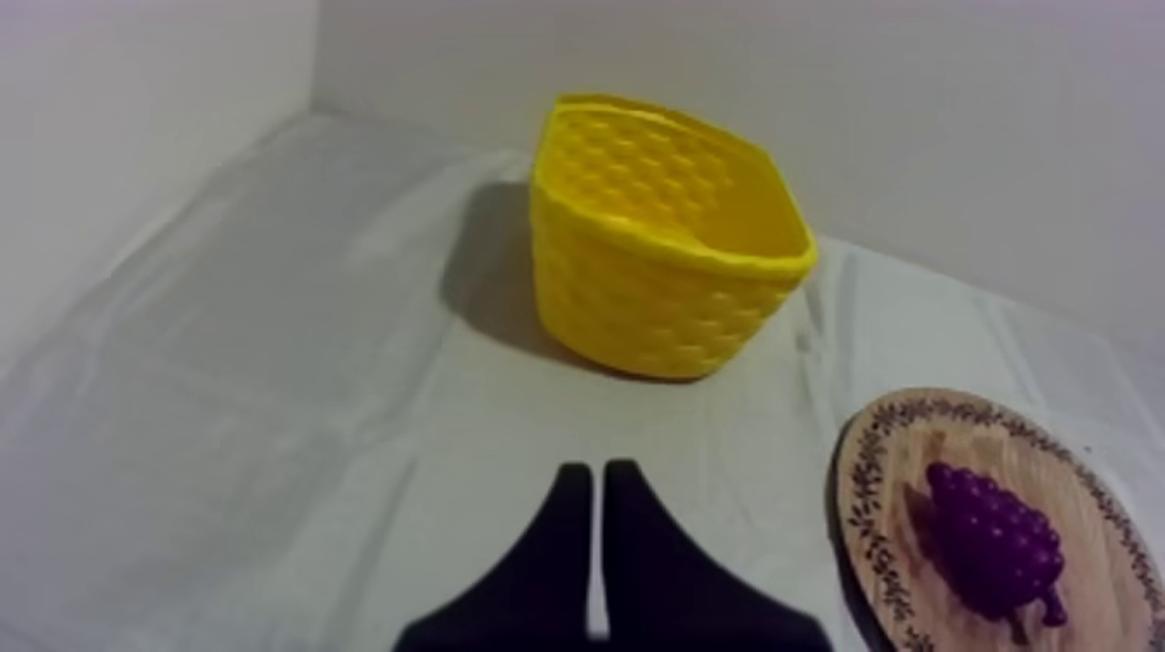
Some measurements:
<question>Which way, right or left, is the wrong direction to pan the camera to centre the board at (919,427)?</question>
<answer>left</answer>
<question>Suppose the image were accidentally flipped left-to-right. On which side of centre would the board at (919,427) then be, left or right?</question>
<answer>left</answer>
